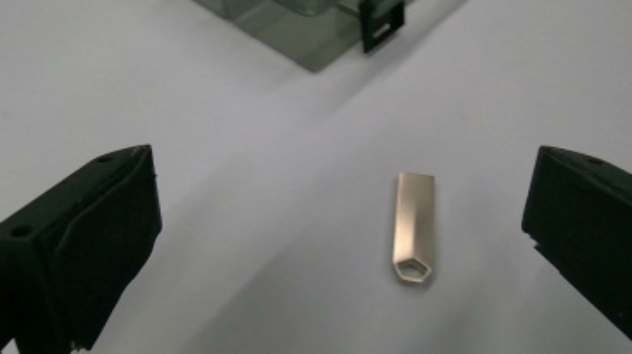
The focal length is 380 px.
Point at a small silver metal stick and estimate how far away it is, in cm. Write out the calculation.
Position in the image: (413, 228)
Edge pixels: (394, 227), (434, 227)
Apparent size = 434 − 394 = 40 px
True size ≈ 1.3 cm
Depth = focal length × true size ÷ apparent size = 380 × 1.3 ÷ 40 = 12.3 cm
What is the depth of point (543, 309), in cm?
10.5
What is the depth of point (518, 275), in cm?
11.1
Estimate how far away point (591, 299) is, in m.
0.072
